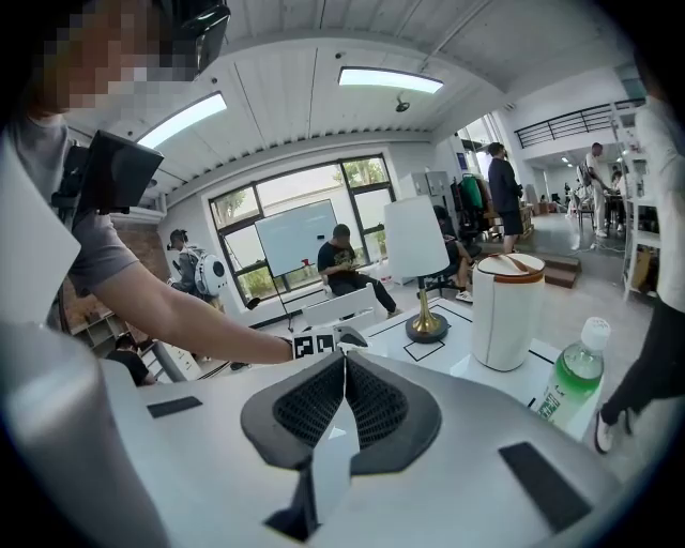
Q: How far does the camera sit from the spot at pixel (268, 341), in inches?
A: Estimated at 12.4 in.
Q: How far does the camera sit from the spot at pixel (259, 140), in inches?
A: Estimated at 74.0 in.
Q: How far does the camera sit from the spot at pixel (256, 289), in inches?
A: Estimated at 115.3 in.
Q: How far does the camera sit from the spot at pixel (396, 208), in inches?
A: Estimated at 13.5 in.
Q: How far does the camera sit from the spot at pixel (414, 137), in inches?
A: Estimated at 105.0 in.
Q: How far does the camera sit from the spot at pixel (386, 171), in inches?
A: Estimated at 119.0 in.
